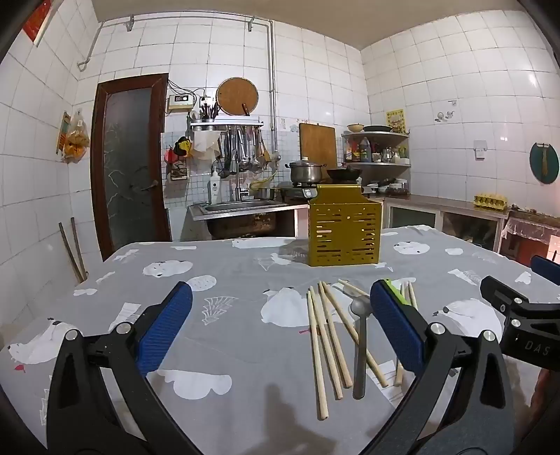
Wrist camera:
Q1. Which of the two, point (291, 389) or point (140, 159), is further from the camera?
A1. point (140, 159)

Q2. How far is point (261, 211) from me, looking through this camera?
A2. about 4.0 feet

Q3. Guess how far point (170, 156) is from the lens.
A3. about 4.6 feet

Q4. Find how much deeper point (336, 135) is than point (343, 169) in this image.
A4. about 1.3 feet

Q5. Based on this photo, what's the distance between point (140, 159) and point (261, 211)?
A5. about 3.5 feet

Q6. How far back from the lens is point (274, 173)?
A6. about 5.9 feet

